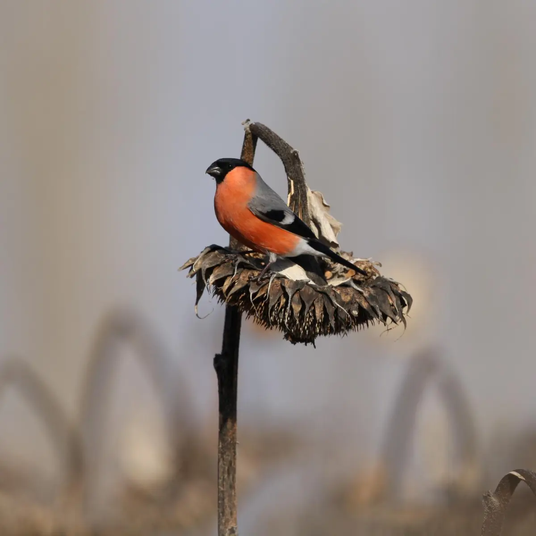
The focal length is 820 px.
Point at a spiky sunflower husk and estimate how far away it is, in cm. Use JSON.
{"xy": [299, 295], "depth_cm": 60.4}
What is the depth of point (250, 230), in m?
0.653
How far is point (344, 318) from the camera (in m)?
0.607
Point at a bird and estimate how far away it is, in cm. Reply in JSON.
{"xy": [263, 216], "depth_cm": 65.3}
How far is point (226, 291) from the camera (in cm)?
61.3
